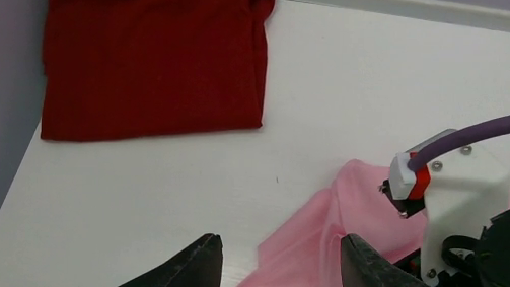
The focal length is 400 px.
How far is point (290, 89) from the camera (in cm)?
45.5
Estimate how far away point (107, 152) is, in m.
0.430
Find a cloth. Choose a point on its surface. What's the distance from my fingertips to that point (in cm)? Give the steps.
Where the fingertips would meet: at (280, 240), depth: about 14.9 cm
Cloth: at (154, 49), depth: about 44.2 cm
Forward = object depth - fingertip depth = 44.2 - 14.9 = 29.3 cm
Right of the fingertips: about -15.3 cm
Down from the fingertips: about -18.2 cm
Distance = sqrt(forward^2 + right^2 + down^2) = sqrt(29.3^2 + (-15.3)^2 + (-18.2)^2) = 37.7 cm
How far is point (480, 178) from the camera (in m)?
0.198
